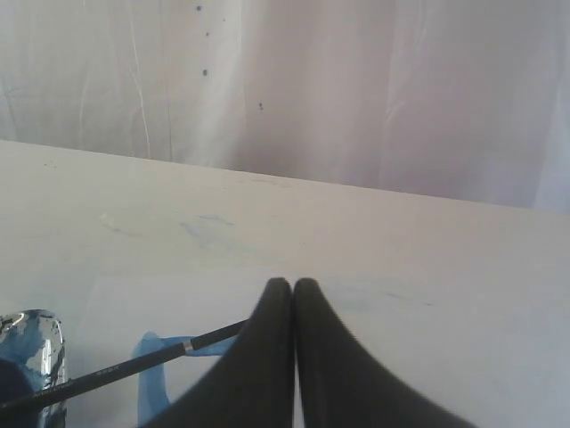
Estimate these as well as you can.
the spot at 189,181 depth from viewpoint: 0.71 m
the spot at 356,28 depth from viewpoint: 0.69 m
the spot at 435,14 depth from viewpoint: 0.65 m
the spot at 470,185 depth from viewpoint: 0.74 m
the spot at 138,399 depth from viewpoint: 0.34 m
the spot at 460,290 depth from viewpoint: 0.47 m
